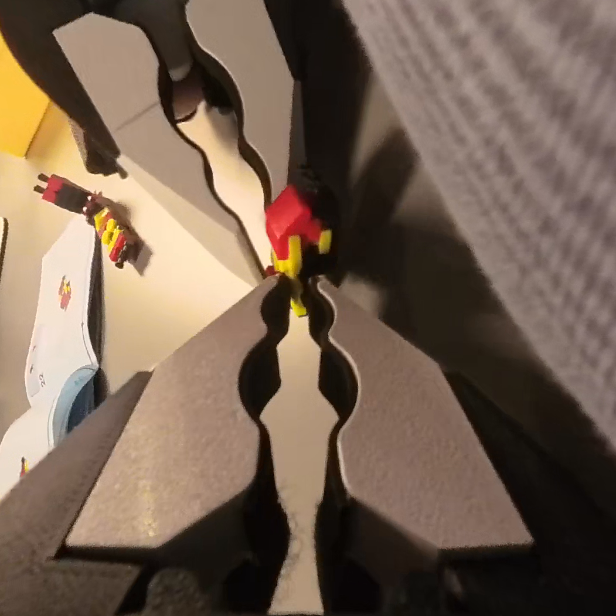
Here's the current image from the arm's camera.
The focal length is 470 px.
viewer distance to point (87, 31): 14.6 centimetres.
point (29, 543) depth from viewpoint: 6.2 centimetres.
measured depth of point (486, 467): 7.5 centimetres.
